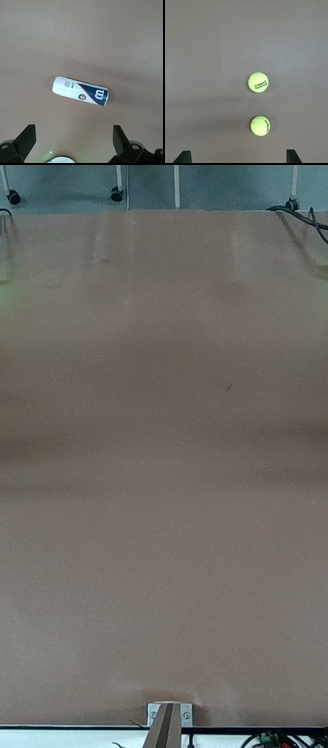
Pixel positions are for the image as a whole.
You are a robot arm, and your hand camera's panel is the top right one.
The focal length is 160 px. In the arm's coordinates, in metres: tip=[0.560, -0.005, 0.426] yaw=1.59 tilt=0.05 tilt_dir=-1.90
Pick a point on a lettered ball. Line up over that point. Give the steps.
Lettered ball: pixel (258, 82)
Spot straight below the gripper: (251, 98)
Error right in the picture ≈ 0.025 m
Error up in the picture ≈ 0.062 m
Picture right, in the arm's axes = (cos(yaw), sin(yaw)) = (cos(1.59), sin(1.59)) = (-0.019, 1.000)
Picture up, in the arm's axes = (-sin(yaw), cos(yaw)) = (-1.000, -0.019)
Move = error right × picture right + error up × picture up = 0.025 × (-0.019, 1.000) + 0.062 × (-1.000, -0.019) = (-0.062, 0.024) m
New position = tip + move = (0.560, -0.005) + (-0.062, 0.024) = (0.498, 0.019) m
Length of the move = √((-0.062)² + 0.024²) = 0.066 m
Already lined up (within 0.02 m)? 0.066 ≥ 0.02, so no
